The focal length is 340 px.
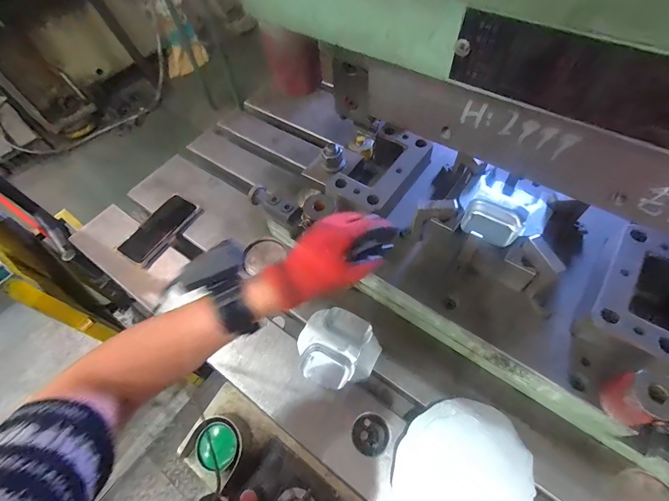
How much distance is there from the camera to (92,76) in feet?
7.368

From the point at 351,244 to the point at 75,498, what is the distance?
11.57 inches

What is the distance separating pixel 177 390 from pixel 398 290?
1.194m

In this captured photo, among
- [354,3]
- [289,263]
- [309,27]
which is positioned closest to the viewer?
[354,3]

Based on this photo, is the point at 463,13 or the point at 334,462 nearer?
the point at 463,13

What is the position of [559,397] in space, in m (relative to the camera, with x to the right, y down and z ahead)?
(0.287, 0.188, 0.428)

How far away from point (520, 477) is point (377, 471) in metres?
0.175

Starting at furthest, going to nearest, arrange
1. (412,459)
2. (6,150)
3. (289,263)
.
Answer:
(6,150), (412,459), (289,263)

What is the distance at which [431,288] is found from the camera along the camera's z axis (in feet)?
1.601

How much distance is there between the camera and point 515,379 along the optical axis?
0.460 meters

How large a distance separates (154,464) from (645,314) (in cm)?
139.0

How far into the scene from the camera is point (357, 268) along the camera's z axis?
0.380 meters

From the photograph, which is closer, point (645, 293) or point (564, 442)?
point (564, 442)

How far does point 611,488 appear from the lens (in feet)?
1.421

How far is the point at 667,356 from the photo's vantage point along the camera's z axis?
382 mm

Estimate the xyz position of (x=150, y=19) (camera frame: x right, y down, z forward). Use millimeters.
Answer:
(-1195, -1503, 2189)

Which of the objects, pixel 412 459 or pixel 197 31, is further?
pixel 197 31

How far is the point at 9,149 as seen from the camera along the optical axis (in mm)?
2083

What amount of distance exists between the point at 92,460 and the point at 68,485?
27 millimetres

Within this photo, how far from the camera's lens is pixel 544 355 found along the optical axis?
434mm

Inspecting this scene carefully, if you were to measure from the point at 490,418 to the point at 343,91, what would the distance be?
1.531 ft

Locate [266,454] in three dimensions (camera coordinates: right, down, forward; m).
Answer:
(-0.108, 0.324, 0.533)

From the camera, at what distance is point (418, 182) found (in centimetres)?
59.4
